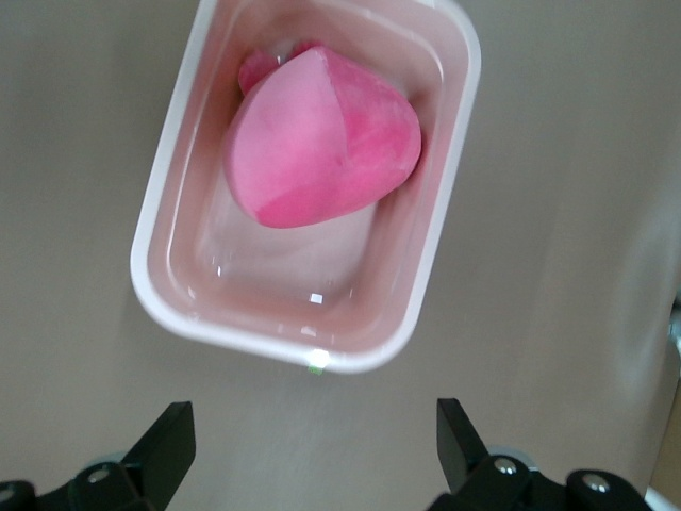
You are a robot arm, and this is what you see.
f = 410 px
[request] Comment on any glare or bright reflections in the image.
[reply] Small bright highlights reflect off the glossy surface and rim of the pink container.
[request] From the tips of the fingers, how far is it to the toy at [319, 144]?
[reply] 23.6 centimeters
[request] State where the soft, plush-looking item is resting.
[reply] It is inside a light pink container with a white rim.
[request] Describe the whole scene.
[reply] A bright pink, plush-looking object sits in a light pink rectangular container with rounded corners and a white rim. The container rests on a smooth grey-beige surface. Two black gripper fingers with metal screws reach in from the bottom edge of the view.
